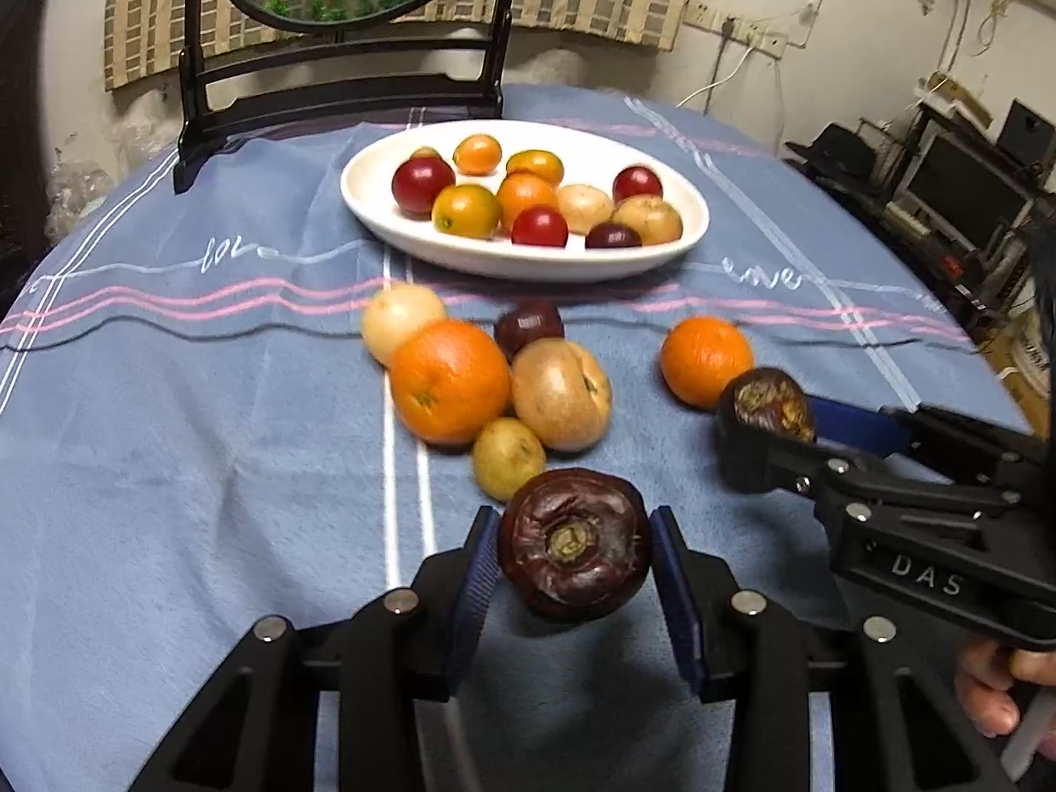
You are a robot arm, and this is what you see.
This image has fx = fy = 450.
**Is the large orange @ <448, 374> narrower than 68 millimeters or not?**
yes

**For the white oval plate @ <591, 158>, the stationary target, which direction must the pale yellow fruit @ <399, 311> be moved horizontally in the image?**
right

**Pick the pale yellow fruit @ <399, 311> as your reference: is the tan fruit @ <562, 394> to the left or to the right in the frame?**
right

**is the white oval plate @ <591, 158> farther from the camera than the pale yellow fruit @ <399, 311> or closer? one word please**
farther

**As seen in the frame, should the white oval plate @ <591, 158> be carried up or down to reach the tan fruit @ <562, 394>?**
down

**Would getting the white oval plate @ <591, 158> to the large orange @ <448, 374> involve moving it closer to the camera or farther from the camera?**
closer

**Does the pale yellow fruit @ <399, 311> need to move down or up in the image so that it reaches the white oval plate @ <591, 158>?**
up

